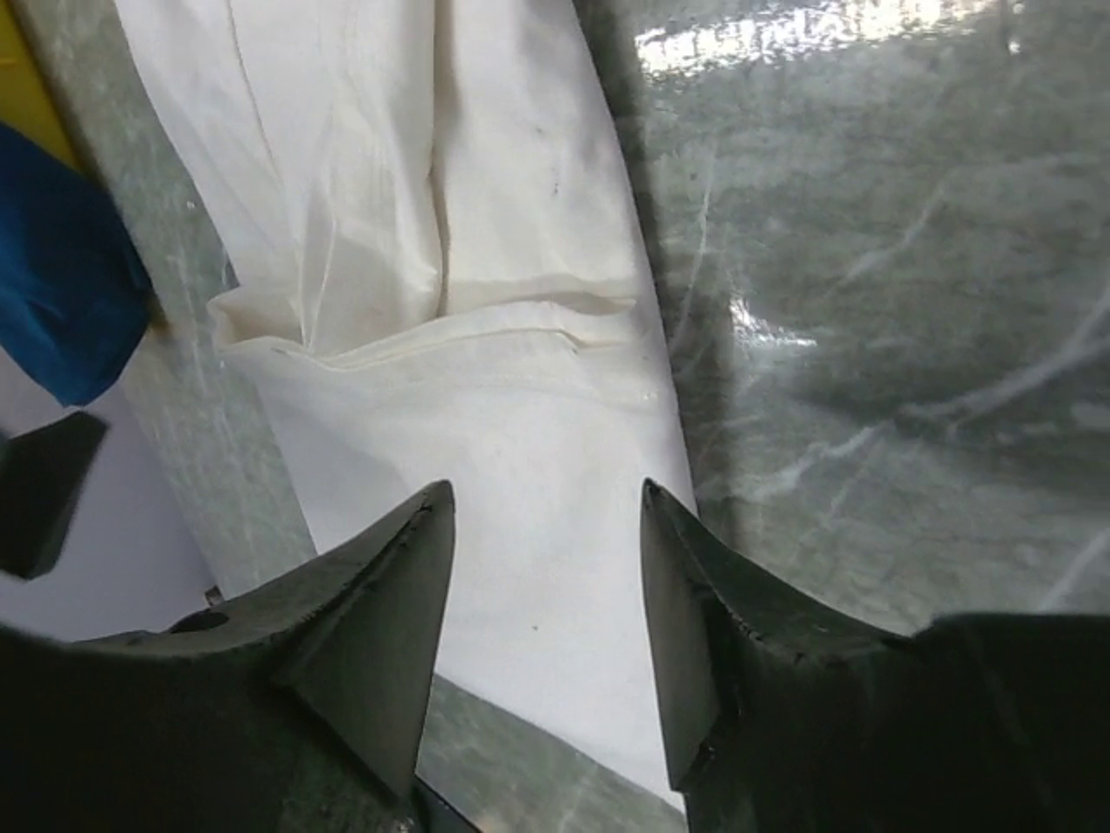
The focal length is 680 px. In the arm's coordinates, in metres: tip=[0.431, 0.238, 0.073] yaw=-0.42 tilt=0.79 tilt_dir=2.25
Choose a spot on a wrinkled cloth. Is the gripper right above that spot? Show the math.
Wrinkled cloth: pixel (75, 282)
Going straight down, the gripper lands at: (668, 415)
Error right in the picture ≈ -0.405 m
Error up in the picture ≈ -0.050 m (measured parallel to the ground, though from here the point appears above the landing spot)
Picture right, in the arm's axes = (cos(yaw), sin(yaw)) = (cos(-0.42), sin(-0.42)) = (0.913, -0.408)
Picture up, in the arm's axes = (-sin(yaw), cos(yaw)) = (0.408, 0.913)
Move = error right × picture right + error up × picture up = -0.405 × (0.913, -0.408) + (-0.050) × (0.408, 0.913) = (-0.390, 0.120) m
Goal = tip + move = (0.431, 0.238) + (-0.390, 0.120) = (0.041, 0.358) m
Length of the move = √((-0.390)² + 0.120²) = 0.408 m
Lined up (within 0.02 m)? 0.408 ≥ 0.02, so no
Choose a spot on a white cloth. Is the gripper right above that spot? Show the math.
White cloth: pixel (406, 165)
Going straight down, the gripper lands at: (668, 415)
Error right in the picture ≈ -0.090 m
Error up in the picture ≈ 0.053 m
Picture right, in the arm's axes = (cos(yaw), sin(yaw)) = (cos(-0.42), sin(-0.42)) = (0.913, -0.408)
Picture up, in the arm's axes = (-sin(yaw), cos(yaw)) = (0.408, 0.913)
Move = error right × picture right + error up × picture up = -0.090 × (0.913, -0.408) + 0.053 × (0.408, 0.913) = (-0.061, 0.085) m
Goal = tip + move = (0.431, 0.238) + (-0.061, 0.085) = (0.370, 0.323) m
Length of the move = √((-0.061)² + 0.085²) = 0.105 m
Lined up (within 0.02 m)? 0.105 ≥ 0.02, so no
